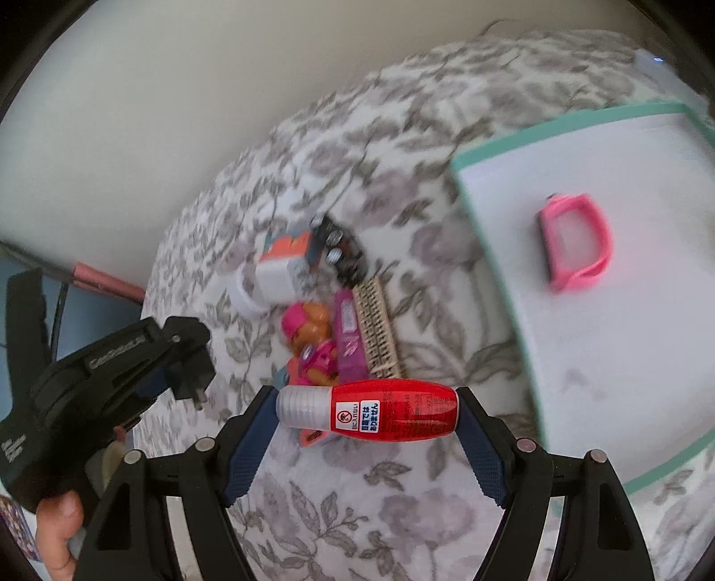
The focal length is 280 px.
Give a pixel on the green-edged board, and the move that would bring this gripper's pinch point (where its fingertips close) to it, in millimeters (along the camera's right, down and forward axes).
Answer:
(482, 237), offset (69, -81, 15)

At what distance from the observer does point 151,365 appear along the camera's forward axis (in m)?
0.117

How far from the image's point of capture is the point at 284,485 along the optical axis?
212 millimetres

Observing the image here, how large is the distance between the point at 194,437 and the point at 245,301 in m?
0.241

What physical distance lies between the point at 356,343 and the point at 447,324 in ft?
0.205

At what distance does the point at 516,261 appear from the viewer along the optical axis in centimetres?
15.5

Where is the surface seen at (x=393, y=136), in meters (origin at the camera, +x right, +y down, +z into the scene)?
(0.032, -0.186, 0.241)

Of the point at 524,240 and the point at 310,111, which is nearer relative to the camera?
the point at 524,240

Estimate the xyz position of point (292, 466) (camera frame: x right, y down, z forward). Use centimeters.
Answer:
(-6.2, 13.5, 21.3)

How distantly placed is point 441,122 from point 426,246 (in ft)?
0.461

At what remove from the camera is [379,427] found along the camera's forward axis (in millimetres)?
100

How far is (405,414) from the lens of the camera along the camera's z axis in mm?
100

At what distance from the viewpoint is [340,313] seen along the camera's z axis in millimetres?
202

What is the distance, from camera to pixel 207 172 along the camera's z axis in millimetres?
535

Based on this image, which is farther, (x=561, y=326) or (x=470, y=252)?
(x=470, y=252)

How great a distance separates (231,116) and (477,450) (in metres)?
0.623

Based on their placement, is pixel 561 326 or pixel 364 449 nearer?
pixel 561 326

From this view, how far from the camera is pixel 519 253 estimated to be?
0.507 ft
